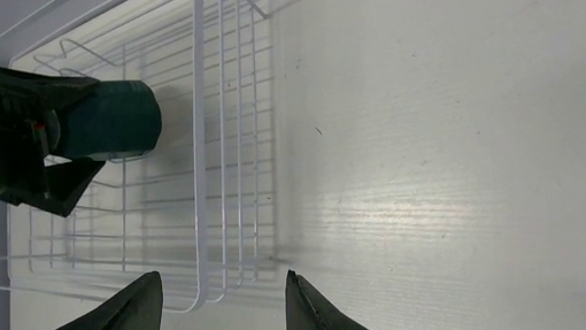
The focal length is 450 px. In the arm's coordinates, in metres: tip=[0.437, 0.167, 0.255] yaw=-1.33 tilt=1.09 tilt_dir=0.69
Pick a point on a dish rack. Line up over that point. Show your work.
Dish rack: at (184, 209)
Going straight down, the gripper lands at: (443, 265)
Offset right in the picture ~ -0.272 m
Offset up in the picture ~ 0.058 m
Picture right, in the arm's axes = (cos(yaw), sin(yaw)) = (cos(-1.33), sin(-1.33)) = (0.238, -0.971)
Picture up, in the arm's axes = (-sin(yaw), cos(yaw)) = (0.971, 0.238)
Move = offset right * picture right + offset up * picture up = -0.272 * (0.238, -0.971) + 0.058 * (0.971, 0.238) = (-0.008, 0.278) m
New position = tip + move = (0.437, 0.167) + (-0.008, 0.278) = (0.429, 0.445) m
Distance to move = sqrt((-0.008)**2 + 0.278**2) = 0.278 m
Lined up to begin with (within 0.02 m)? 0.278 >= 0.02, so no
